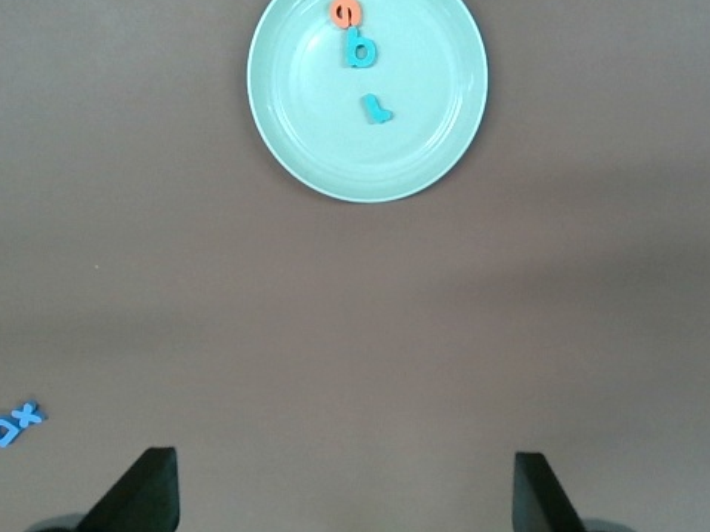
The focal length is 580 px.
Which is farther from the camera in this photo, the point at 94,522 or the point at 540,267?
the point at 540,267

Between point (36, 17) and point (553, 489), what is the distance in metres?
0.54

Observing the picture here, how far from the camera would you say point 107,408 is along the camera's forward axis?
0.61 metres

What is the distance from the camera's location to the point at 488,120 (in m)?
0.50

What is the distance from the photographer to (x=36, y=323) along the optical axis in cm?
58.4

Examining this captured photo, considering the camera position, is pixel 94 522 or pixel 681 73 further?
pixel 681 73

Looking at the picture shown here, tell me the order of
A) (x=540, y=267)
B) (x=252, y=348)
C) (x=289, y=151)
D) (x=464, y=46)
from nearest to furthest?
(x=464, y=46), (x=289, y=151), (x=540, y=267), (x=252, y=348)

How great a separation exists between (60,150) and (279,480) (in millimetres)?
400

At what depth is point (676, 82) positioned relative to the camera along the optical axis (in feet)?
1.58

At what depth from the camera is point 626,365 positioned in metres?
0.57

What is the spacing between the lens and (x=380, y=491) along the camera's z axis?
24.99 inches

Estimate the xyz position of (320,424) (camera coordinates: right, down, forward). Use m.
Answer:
(-0.035, 0.167, 0.609)

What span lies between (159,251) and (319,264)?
152 millimetres

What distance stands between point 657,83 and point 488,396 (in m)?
0.34

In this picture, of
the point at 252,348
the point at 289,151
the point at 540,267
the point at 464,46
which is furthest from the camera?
the point at 252,348

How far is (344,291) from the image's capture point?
0.56 metres

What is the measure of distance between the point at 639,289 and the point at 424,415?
25.1 cm

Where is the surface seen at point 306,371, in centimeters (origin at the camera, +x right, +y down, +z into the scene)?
(-4.9, 10.7, 58.9)

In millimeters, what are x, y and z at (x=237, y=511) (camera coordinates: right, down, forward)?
(-130, 275, 651)

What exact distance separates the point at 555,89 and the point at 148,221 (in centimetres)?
38.7

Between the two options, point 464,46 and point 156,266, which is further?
point 156,266

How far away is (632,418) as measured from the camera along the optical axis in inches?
23.32

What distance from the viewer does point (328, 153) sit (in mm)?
509
